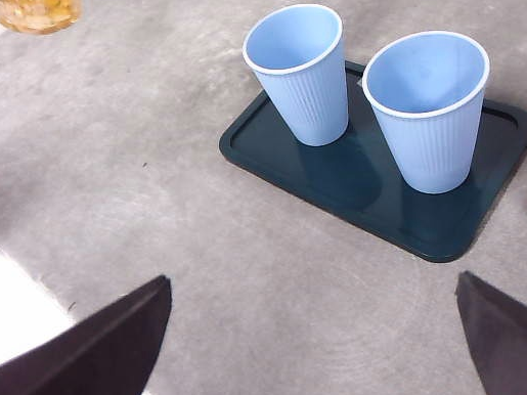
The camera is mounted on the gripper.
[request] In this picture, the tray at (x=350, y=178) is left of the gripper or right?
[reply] Right.
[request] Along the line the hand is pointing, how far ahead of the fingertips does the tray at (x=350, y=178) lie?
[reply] 10.8 in.
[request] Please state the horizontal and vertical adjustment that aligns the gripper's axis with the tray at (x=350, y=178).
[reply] Right: 1.3 in and down: 3.0 in.
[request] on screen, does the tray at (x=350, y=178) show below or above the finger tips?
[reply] Above.
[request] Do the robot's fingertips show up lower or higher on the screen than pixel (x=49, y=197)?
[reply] Lower.
